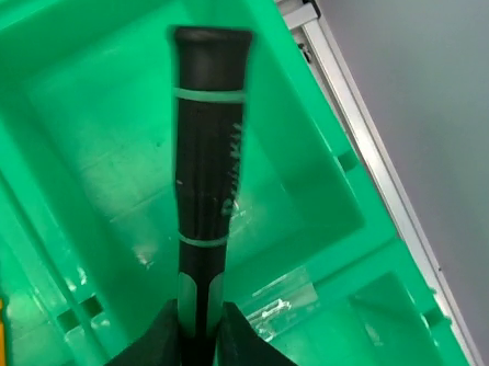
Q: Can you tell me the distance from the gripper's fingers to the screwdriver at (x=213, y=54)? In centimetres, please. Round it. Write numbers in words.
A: Nine centimetres
